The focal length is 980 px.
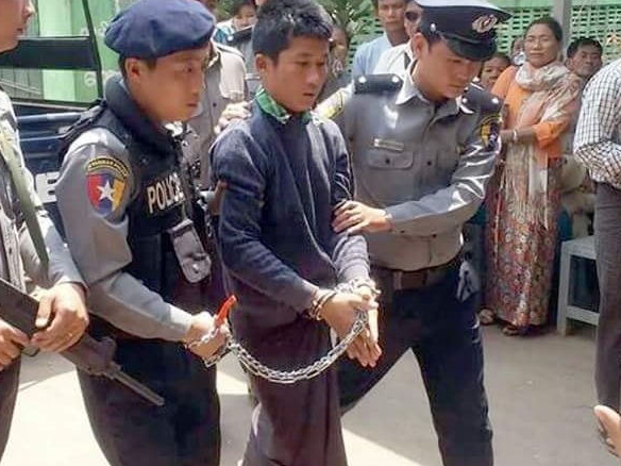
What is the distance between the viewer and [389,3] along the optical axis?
4989 millimetres

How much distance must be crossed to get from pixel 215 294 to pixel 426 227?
634 millimetres

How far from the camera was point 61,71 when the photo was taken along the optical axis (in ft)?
17.6

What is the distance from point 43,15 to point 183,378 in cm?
358

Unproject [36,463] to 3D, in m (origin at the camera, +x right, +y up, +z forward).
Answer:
(-1.02, -0.85, 3.61)

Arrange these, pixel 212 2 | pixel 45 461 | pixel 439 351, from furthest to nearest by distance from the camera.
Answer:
pixel 212 2, pixel 45 461, pixel 439 351

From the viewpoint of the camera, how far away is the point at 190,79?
2.27m

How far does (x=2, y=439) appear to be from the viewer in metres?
2.22

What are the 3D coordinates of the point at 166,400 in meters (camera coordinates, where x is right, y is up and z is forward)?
(-0.35, -0.40, 2.35)

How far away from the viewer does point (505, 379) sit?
4.58m

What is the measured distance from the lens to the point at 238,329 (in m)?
2.63

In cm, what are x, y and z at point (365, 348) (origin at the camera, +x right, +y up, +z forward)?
(14, -29, 247)

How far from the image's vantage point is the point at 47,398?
4.19 m

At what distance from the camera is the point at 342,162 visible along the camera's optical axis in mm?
2645

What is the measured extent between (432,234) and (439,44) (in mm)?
545

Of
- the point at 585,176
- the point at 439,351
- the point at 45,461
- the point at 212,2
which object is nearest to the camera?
the point at 439,351

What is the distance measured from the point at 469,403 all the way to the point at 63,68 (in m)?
3.26

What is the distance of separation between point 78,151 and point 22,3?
0.34 metres

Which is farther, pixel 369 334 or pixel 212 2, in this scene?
pixel 212 2

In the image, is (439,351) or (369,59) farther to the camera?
(369,59)

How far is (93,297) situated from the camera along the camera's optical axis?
87.5 inches

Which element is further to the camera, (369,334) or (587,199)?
(587,199)

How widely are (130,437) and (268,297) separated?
19.9 inches
